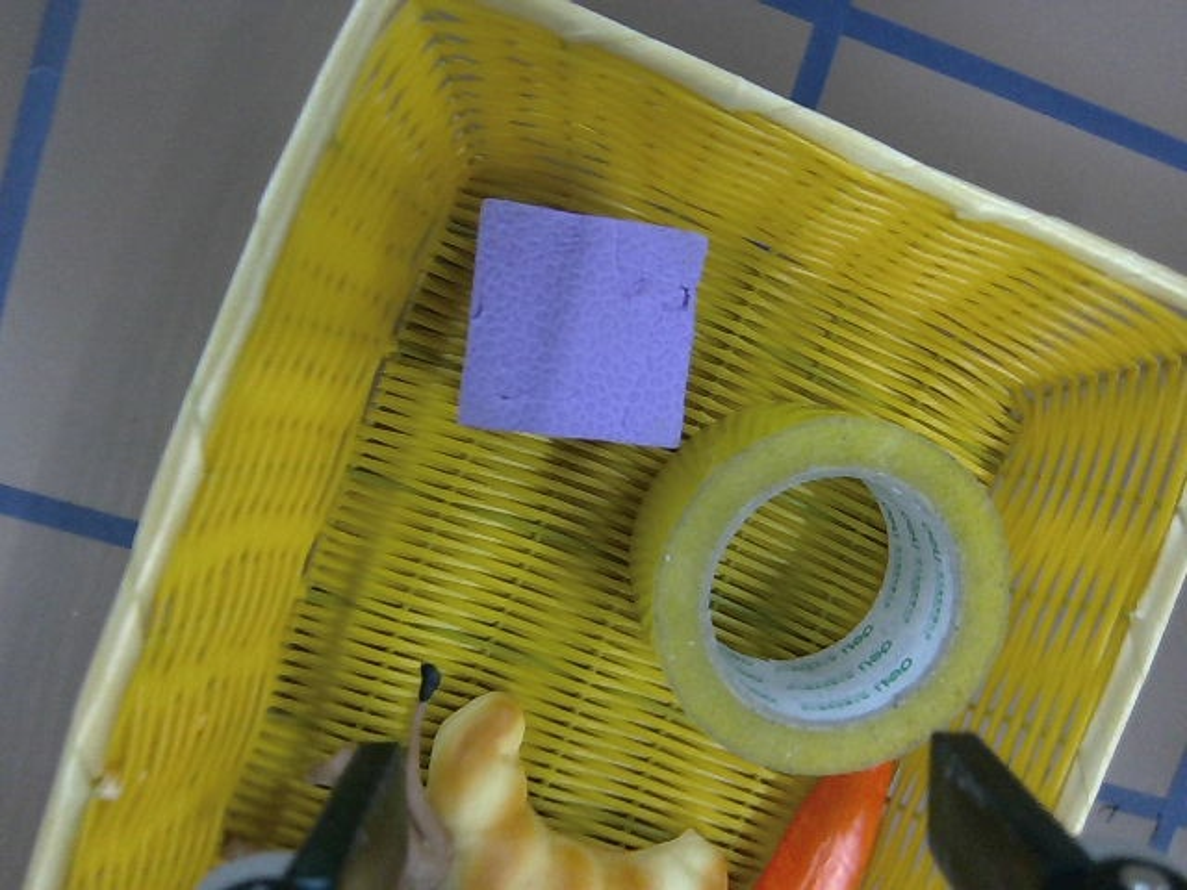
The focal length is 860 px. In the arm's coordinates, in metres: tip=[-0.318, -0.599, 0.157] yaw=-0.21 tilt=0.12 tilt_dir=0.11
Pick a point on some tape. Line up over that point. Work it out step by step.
Tape: at (850, 705)
Where the gripper would land: (586, 576)
Error right in the image ≈ 0.081 m
Error up in the image ≈ -0.036 m
Image right, in the arm's axes = (cos(yaw), sin(yaw)) = (cos(-0.21), sin(-0.21)) = (0.978, -0.208)
Image up, in the arm's axes = (-sin(yaw), cos(yaw)) = (0.208, 0.978)
Move = error right × image right + error up × image up = 0.081 × (0.978, -0.208) + (-0.036) × (0.208, 0.978) = (0.072, -0.052) m
New position = tip + move = (-0.318, -0.599) + (0.072, -0.052) = (-0.246, -0.651) m
Distance to move = √(0.072² + (-0.052)²) = 0.089 m
Lined up before the move (within 0.02 m)? 0.089 ≥ 0.02, so no
